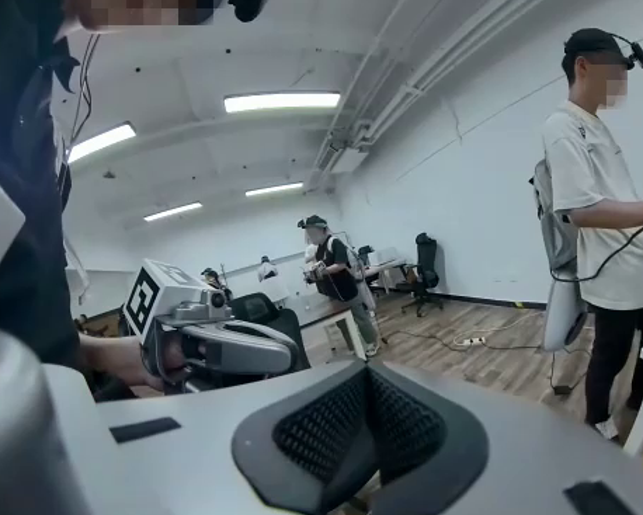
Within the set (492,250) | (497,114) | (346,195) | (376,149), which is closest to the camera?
(497,114)

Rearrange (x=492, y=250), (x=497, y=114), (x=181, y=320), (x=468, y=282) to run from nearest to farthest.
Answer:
(x=181, y=320) → (x=497, y=114) → (x=492, y=250) → (x=468, y=282)

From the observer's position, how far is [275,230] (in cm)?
550.6

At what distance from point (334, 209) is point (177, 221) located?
401.4cm

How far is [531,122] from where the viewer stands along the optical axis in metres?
1.14

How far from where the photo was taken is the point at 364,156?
154.23 inches

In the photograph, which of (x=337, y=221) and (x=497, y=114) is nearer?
(x=497, y=114)

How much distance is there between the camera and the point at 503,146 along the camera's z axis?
151.0 centimetres

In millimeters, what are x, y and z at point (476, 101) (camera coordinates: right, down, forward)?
(1598, -1762, 1615)

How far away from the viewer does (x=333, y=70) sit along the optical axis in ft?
7.27

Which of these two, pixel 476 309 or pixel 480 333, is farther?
pixel 476 309

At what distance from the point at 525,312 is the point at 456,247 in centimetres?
121.5

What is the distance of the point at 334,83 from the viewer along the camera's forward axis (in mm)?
2440

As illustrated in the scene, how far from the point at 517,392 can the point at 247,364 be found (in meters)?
1.59

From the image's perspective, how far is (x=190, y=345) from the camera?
17.6 cm

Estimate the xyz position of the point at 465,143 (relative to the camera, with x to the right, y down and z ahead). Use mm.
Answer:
(1619, -1371, 1941)

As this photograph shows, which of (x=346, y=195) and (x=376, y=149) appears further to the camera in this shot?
(x=346, y=195)

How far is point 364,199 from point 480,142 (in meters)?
2.91

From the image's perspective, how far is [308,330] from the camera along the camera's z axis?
1.45 m

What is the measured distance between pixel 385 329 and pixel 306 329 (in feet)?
5.39

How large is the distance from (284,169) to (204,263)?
290.8 cm

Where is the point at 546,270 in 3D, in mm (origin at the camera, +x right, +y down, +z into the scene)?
(2158, 129, 1346)

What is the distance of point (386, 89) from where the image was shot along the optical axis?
2.56 meters
